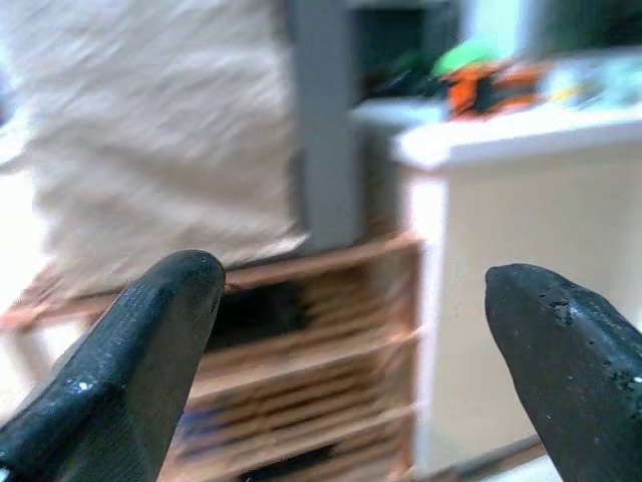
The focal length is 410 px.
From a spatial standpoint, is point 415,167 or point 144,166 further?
point 415,167

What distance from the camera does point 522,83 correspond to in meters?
0.847

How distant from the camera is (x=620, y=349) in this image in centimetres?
6.2

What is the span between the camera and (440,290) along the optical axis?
684 millimetres

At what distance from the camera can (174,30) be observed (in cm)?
43.8

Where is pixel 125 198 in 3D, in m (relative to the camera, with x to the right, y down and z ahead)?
(-0.234, -0.045, 0.486)

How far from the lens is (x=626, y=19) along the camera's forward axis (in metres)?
0.884

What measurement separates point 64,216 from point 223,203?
185 millimetres

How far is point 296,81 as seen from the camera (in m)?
0.505

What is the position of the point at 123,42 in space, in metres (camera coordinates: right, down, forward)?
(-0.208, -0.206, 0.428)

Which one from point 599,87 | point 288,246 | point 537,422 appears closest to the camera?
point 537,422

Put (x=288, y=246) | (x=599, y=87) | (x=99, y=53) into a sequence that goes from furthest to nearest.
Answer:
(x=599, y=87) > (x=288, y=246) > (x=99, y=53)

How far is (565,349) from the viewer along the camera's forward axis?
0.072m

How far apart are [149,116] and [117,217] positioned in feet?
0.423

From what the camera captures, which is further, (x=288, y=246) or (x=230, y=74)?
(x=288, y=246)

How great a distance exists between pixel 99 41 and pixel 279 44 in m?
0.195

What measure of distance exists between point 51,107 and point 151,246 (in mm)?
188

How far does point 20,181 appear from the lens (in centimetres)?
45.7

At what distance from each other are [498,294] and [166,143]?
458 millimetres

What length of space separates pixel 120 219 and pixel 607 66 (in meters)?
0.940

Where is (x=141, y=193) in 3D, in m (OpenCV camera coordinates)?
(-0.215, -0.052, 0.489)

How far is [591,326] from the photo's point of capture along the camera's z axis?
0.067m

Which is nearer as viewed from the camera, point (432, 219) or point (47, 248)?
point (47, 248)
